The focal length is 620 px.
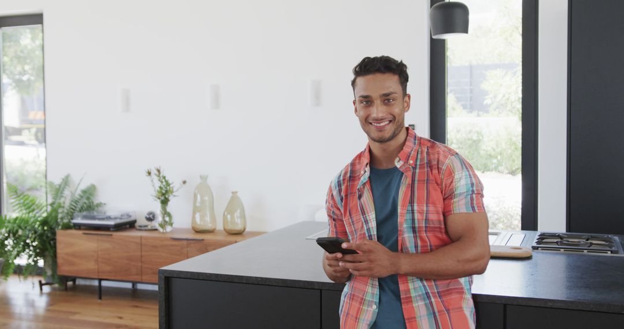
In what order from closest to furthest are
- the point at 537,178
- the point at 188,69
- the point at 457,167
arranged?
1. the point at 457,167
2. the point at 537,178
3. the point at 188,69

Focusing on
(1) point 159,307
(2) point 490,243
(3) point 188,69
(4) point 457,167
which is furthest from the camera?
(3) point 188,69

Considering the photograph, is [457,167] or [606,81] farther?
[606,81]

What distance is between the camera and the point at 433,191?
1.66 m

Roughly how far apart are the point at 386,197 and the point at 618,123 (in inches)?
75.2

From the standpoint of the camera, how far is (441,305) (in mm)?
1656

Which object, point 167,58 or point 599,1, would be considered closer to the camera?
point 599,1

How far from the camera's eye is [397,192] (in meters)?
1.70

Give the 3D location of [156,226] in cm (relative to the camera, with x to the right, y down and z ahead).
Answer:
(-131, 52, 519)

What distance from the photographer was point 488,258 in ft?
5.32

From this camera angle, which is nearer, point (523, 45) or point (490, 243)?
point (490, 243)

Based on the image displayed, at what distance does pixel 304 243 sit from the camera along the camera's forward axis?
8.89 ft

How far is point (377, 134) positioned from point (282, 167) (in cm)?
327

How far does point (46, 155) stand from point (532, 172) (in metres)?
4.29

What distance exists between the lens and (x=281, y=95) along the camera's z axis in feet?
16.2

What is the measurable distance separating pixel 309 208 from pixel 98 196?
2028 millimetres

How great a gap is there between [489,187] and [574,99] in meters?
1.52

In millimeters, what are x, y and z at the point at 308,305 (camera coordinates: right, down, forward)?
(-12, 469, 2041)

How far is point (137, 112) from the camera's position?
17.7 feet

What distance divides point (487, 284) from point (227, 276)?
859 millimetres

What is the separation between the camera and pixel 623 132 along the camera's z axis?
3.06 meters

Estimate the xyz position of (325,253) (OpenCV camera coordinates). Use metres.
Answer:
(0.04, 0.27, 1.85)

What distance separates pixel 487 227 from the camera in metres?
1.63
